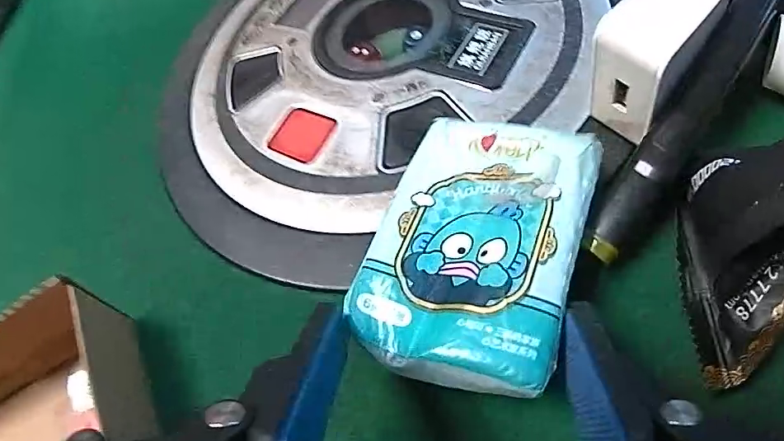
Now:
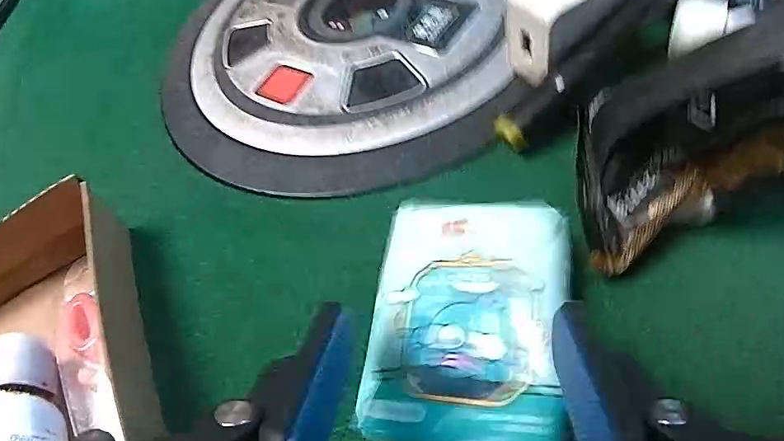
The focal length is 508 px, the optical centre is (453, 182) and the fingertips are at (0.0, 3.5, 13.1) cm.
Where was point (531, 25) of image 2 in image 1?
[631, 73]
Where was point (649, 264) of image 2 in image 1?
[762, 366]
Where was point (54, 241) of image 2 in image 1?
[48, 345]
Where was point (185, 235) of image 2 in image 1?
[197, 332]
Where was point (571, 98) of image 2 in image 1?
[681, 176]
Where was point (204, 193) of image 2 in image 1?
[215, 279]
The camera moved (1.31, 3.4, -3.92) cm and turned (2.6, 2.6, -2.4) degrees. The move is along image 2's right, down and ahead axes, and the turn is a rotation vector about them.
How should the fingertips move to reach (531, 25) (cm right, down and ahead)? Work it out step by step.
In image 1: (631, 73)
Lens distortion: small
Without the rotation = (631, 73) rotated by (-2.6, -2.6, 2.4) degrees = (608, 105)
Disparity in y = 105 - 25 = 80 px
Pixels from centre = 105 - 182 = -77 px
Depth = (focal length * move down - pixels from centre * move ahead) / disparity = (508 * 3.4 - (-77) * (-3.92)) / 80 = (1727.2 - 301.84) / 80 = 1425.36 / 80 = 17.8 cm
Right of the camera ~ 2.9 cm
Down from the camera ~ -5.8 cm
Offset = (right, down, depth) - fingertips = (2.9, -5.8, 17.8) - (0.0, 3.5, 13.1) = (2.9, -9.3, 4.7) cm
Between the fingers? no
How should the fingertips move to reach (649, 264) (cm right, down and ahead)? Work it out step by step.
In image 1: (762, 366)
Lens distortion: too large to triangulate
Estimated depth ~ 16.3 cm
Right of the camera ~ 6.7 cm
Down from the camera ~ 2.8 cm
Offset = (right, down, depth) - fingertips = (6.7, 2.8, 16.3) - (0.0, 3.5, 13.1) = (6.7, -0.7, 3.2) cm
Between the fingers? no
